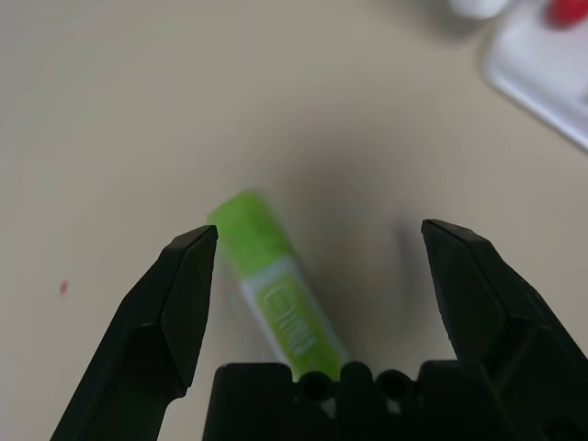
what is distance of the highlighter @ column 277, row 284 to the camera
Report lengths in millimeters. Approximately 145 millimeters.
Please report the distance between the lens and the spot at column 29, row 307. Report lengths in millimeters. Approximately 180 millimeters.
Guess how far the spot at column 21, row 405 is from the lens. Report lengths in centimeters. Approximately 17.3 centimeters.
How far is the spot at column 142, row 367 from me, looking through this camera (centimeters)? Approximately 7.7 centimeters.
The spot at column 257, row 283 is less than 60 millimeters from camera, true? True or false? False.
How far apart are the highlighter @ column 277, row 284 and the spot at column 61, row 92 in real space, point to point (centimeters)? Approximately 16.1 centimeters.
